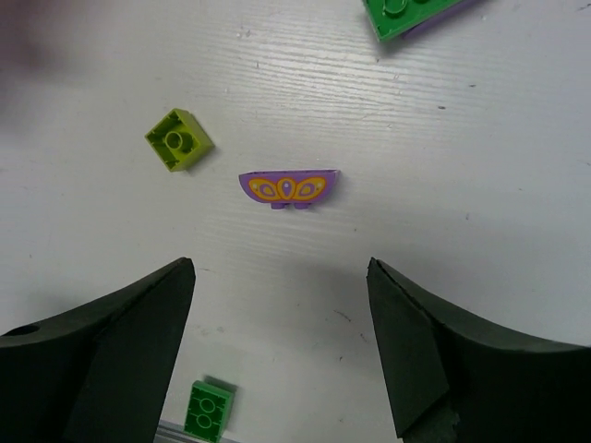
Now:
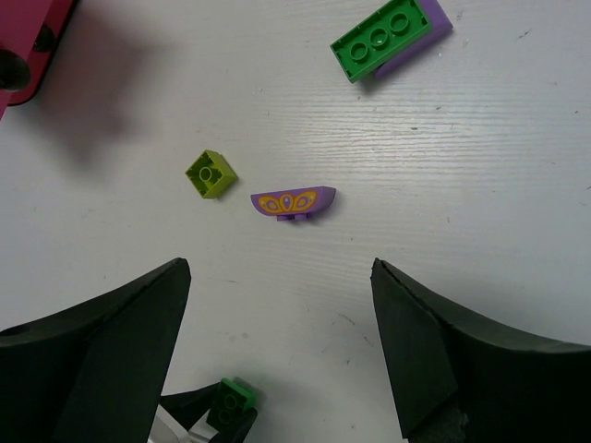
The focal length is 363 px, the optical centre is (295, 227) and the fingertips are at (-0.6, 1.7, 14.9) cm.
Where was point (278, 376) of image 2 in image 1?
[259, 372]
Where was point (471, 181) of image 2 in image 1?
[498, 176]
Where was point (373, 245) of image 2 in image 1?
[379, 238]
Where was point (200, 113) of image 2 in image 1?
[162, 54]
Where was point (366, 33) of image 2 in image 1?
out of view
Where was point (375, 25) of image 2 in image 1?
out of view
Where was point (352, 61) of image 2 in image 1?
[383, 13]
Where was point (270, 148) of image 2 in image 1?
[258, 111]
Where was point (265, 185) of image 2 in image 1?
[251, 159]
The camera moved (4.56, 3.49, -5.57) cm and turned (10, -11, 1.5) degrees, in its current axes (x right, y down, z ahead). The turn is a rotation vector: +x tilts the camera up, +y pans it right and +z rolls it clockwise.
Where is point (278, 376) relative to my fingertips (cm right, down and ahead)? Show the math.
Same point in image 1: (259, 372)
Lens distortion: small
Corrected for the turn = (259, 372) rotated by (-10, 11, -1.5) degrees = (334, 452)
Shift in y = 452 - 376 = 76 px
Pixels from centre = 452 - 227 = 225 px
Depth = (focal length * move down - pixels from centre * move ahead) / shift = (363 * 3.49 - 225 * (-5.57)) / 76 = (1266.87 - (-1253.25)) / 76 = 2520.12 / 76 = 33.2 cm
Right of the camera = (x - centre x) * depth / focal length = (278 - 295) * 33.2 / 363 = -1.6 cm
Down from the camera = (y - centre y) * depth / focal length = (376 - 227) * 33.2 / 363 = 13.6 cm
From the fingertips = (right, down, depth) - fingertips = (-1.6, 13.6, 33.2) - (-0.6, 1.7, 14.9) = (-1.0, 11.9, 18.3) cm
Between the fingers? no
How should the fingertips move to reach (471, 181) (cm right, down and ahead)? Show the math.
Same point in image 1: (498, 176)
Lens distortion: small
Corrected for the turn = (498, 176) rotated by (-10, 11, -1.5) degrees = (598, 230)
Shift in x = 598 - 471 = 127 px
Pixels from centre = 598 - 295 = 303 px
Depth = (focal length * move right - pixels from centre * move ahead) / shift = (363 * 4.56 - 303 * (-5.57)) / 127 = (1655.28 - (-1687.71)) / 127 = 3342.99 / 127 = 26.3 cm
Right of the camera = (x - centre x) * depth / focal length = (471 - 295) * 26.3 / 363 = 12.8 cm
Down from the camera = (y - centre y) * depth / focal length = (181 - 227) * 26.3 / 363 = -3.3 cm
From the fingertips = (right, down, depth) - fingertips = (12.8, -3.3, 26.3) - (-0.6, 1.7, 14.9) = (13.4, -5.0, 11.4) cm
Between the fingers? no
